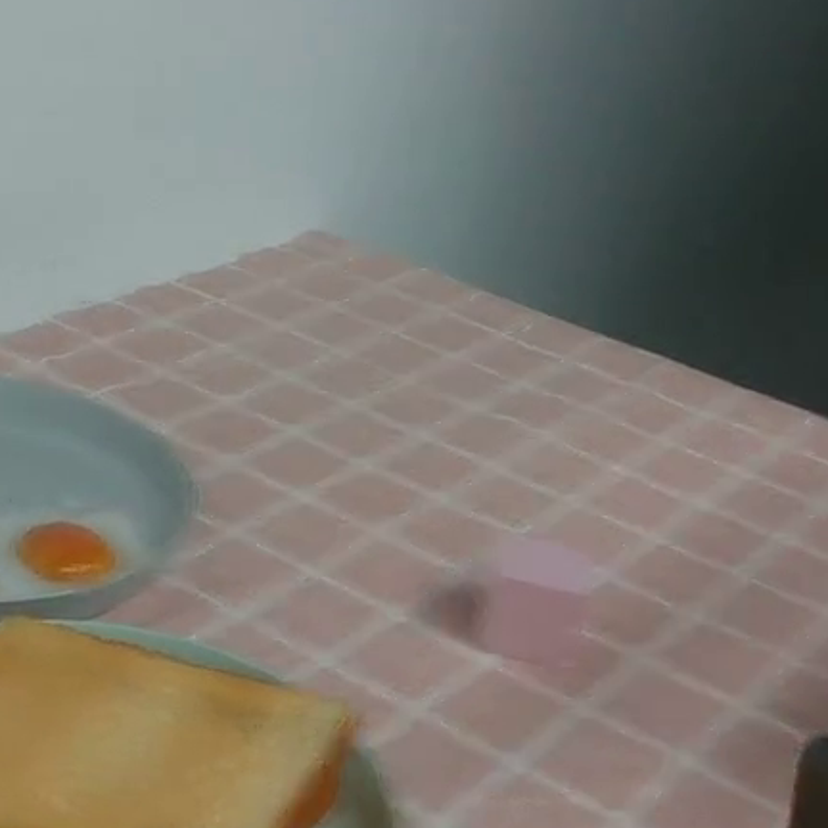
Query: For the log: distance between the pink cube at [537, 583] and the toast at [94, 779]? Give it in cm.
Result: 23.9 cm
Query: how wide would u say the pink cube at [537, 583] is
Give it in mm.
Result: 41 mm
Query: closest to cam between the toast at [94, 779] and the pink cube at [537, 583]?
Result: the toast
